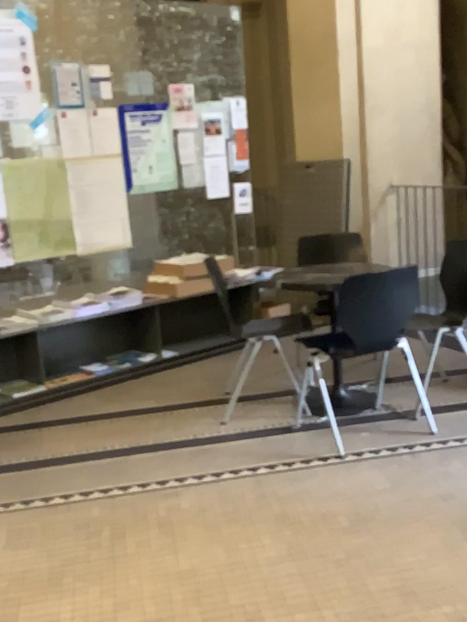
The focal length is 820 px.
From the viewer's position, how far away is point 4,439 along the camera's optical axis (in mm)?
4199

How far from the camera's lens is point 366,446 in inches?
148

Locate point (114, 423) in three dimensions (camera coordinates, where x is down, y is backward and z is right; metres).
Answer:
(0.60, -4.36, -0.63)

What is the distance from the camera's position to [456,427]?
12.9 feet

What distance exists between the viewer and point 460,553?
9.00 feet

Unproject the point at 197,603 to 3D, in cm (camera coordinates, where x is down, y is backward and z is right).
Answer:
(92, -257, -11)

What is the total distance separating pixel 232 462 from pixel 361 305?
3.78 feet

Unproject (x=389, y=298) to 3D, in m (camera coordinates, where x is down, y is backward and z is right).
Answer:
(-0.07, -4.30, 0.82)

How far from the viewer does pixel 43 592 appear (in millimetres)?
2721

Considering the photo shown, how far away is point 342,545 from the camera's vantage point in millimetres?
2873

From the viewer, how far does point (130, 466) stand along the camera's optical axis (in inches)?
148

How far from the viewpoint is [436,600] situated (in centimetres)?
248

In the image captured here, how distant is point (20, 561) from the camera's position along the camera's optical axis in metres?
2.95
